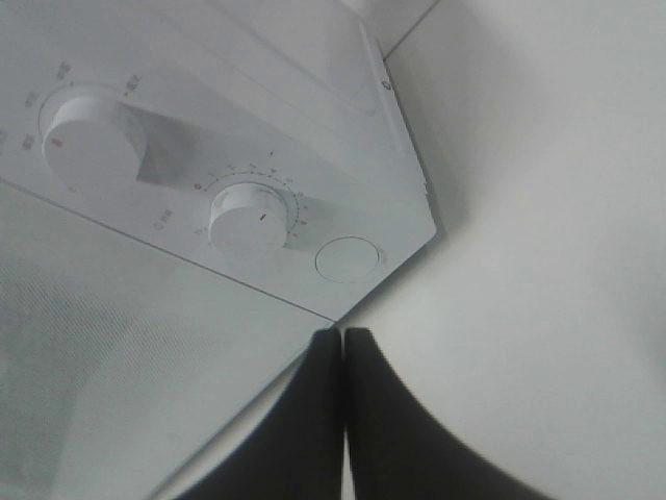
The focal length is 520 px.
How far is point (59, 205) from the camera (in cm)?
24.7
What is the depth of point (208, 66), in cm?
22.5
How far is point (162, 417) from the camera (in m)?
0.377
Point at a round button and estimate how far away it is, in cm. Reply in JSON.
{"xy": [349, 259], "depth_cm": 28.8}
